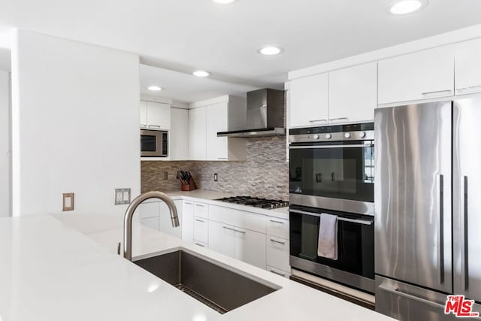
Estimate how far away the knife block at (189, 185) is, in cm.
484.4
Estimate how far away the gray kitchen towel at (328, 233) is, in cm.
243.4
